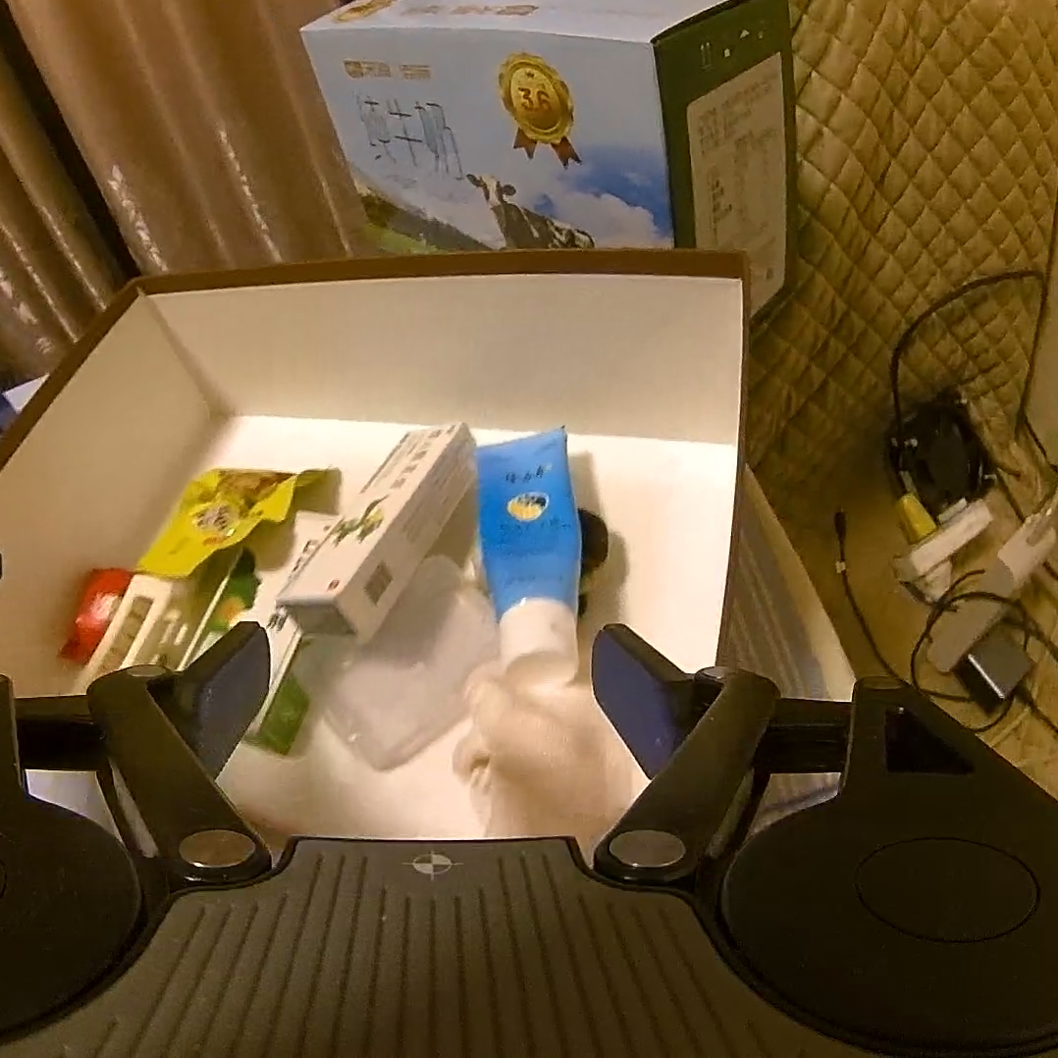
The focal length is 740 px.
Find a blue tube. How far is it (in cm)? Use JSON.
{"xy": [528, 519], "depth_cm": 31.7}
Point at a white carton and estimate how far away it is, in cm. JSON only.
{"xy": [370, 555], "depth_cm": 30.1}
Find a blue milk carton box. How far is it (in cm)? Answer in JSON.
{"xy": [501, 107], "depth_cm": 33.6}
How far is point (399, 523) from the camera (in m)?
0.32
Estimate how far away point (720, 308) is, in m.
0.29
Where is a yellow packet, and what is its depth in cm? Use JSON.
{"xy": [223, 506], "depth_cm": 37.7}
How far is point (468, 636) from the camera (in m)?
0.33
